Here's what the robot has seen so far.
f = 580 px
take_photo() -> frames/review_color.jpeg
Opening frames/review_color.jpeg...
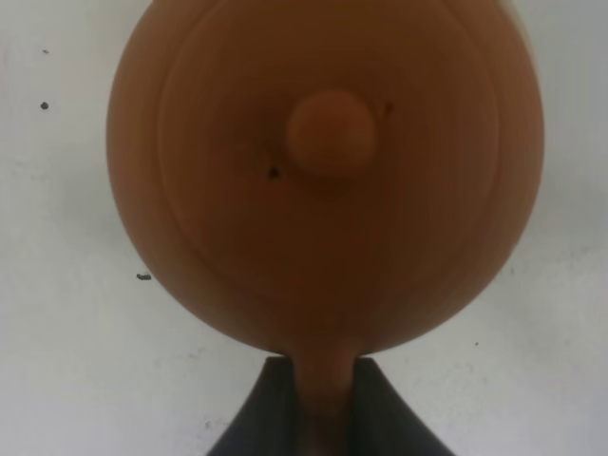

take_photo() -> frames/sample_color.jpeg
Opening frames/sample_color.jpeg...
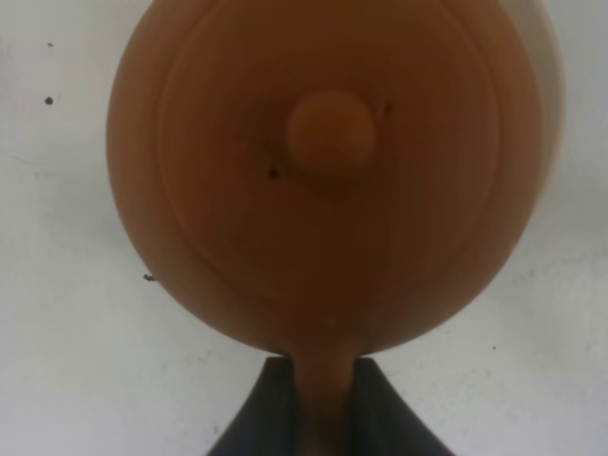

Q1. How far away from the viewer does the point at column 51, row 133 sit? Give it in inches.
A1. 6.9 inches

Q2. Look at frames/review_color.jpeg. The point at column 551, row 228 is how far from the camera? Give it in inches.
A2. 6.6 inches

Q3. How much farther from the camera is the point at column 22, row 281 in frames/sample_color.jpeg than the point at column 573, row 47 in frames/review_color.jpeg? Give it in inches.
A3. 1.3 inches

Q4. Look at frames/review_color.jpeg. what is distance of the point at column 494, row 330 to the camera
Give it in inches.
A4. 6.9 inches

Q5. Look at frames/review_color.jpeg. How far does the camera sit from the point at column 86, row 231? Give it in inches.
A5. 7.4 inches

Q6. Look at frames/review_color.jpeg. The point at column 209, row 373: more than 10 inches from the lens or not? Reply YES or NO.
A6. NO

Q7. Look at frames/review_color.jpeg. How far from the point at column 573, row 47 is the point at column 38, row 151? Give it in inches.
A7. 6.3 inches

